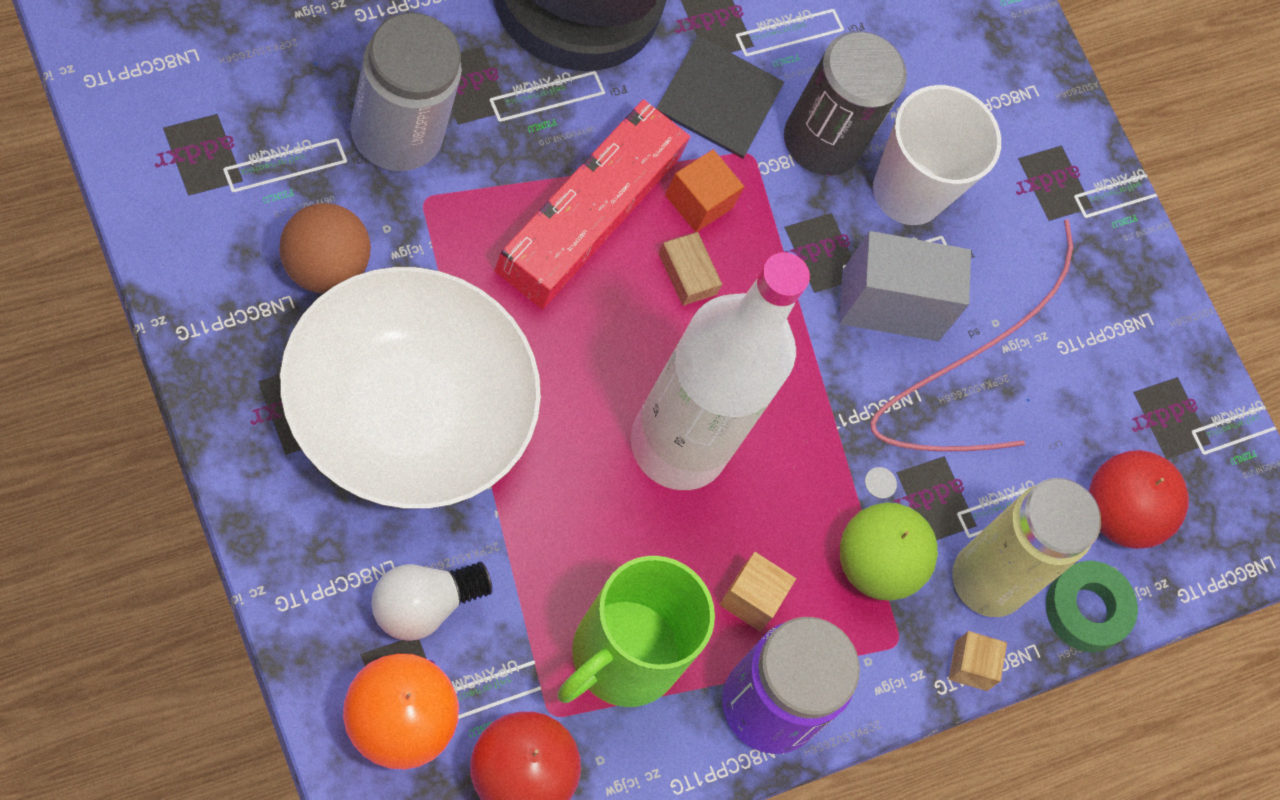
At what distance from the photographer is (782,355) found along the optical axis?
5.032ft

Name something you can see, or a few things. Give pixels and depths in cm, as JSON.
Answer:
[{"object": "ball", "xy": [324, 246], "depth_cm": 165.6}, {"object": "jar", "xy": [1026, 547], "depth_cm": 160.5}]

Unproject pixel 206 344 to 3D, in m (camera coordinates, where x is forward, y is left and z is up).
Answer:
(1.678, 0.316, 0.040)

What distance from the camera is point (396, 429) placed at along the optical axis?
167.9cm

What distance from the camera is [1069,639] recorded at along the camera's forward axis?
1725 mm

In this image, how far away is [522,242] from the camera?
1.72 metres

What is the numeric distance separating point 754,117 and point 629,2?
0.517ft

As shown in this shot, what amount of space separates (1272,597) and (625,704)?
1.727 ft

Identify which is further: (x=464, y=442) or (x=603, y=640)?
(x=464, y=442)

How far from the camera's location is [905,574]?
1.66m

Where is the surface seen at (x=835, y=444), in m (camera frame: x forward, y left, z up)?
(1.754, -0.149, -0.034)

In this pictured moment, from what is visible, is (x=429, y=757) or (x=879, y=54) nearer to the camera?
(x=429, y=757)

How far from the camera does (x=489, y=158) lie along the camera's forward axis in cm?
178.4

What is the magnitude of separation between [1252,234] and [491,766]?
1824 mm

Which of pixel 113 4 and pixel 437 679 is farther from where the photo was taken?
pixel 113 4

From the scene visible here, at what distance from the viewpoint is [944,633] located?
1.72 metres

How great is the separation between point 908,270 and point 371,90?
0.42 m

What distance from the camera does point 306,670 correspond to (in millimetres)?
1603
